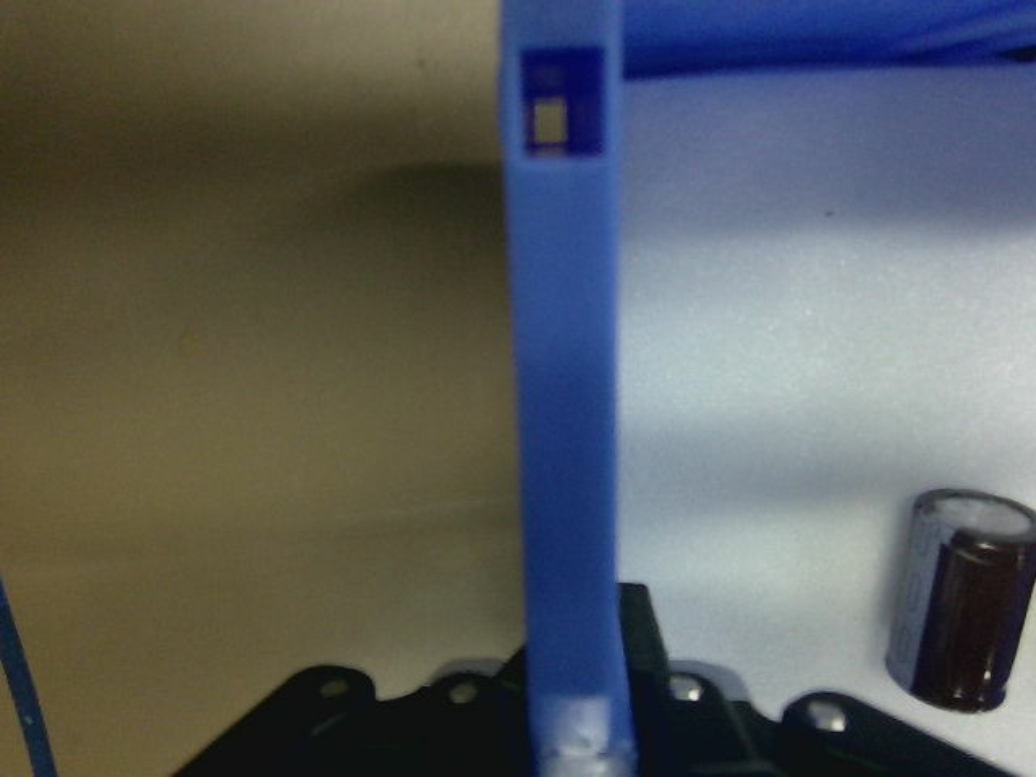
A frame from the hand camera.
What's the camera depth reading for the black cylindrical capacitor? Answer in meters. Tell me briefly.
Somewhere near 0.257 metres.
